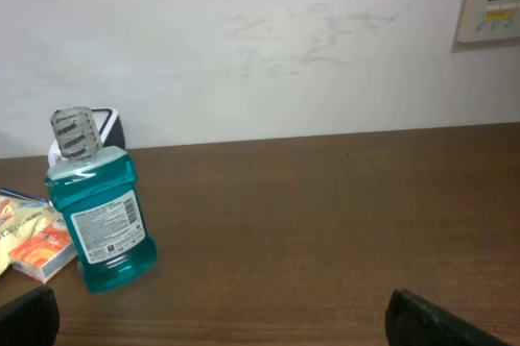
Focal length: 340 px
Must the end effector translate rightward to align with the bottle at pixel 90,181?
no
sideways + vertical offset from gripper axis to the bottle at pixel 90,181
left 4.3 inches and down 1.8 inches
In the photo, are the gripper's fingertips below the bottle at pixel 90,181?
yes
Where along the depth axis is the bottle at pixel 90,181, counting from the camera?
around 11.0 inches
